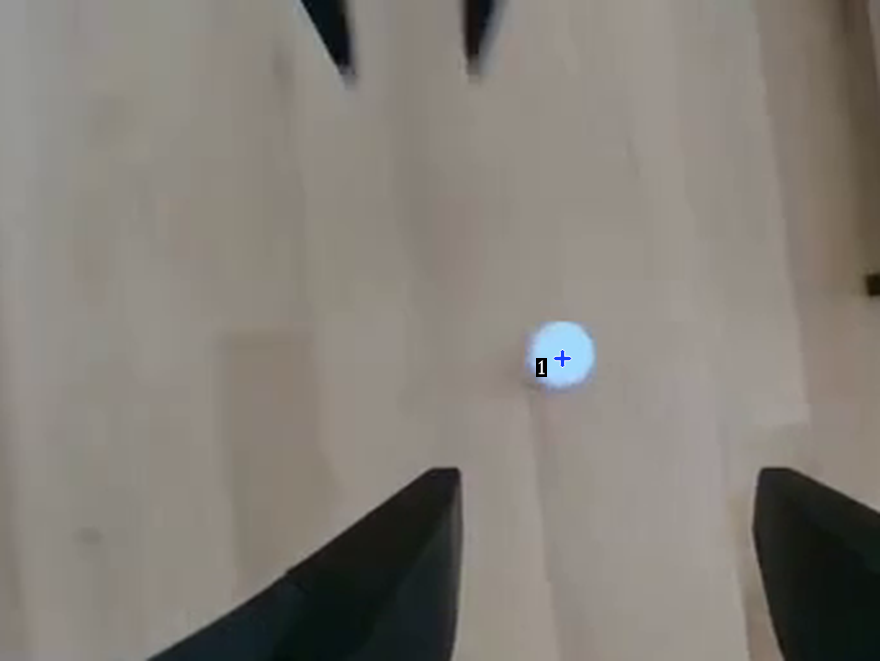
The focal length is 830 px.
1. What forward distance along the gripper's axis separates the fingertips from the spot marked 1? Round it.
22 cm from the fingertips.
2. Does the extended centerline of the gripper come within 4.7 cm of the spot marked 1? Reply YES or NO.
NO
